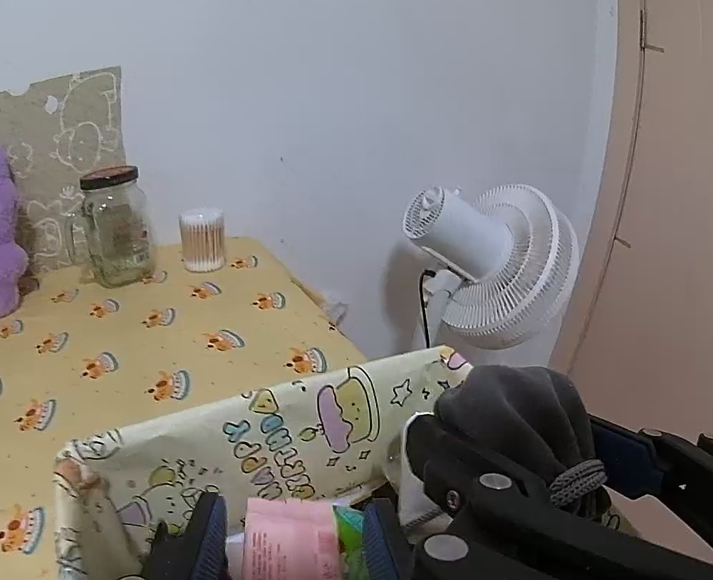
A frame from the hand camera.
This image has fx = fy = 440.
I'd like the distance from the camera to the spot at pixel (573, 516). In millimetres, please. About 65 mm from the camera.
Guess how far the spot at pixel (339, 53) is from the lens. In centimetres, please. That's 61.8 cm.
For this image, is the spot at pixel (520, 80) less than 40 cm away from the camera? no
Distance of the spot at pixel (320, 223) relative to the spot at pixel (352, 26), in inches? Just about 13.4 in.
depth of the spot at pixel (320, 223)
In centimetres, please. It's 72.5 cm away.
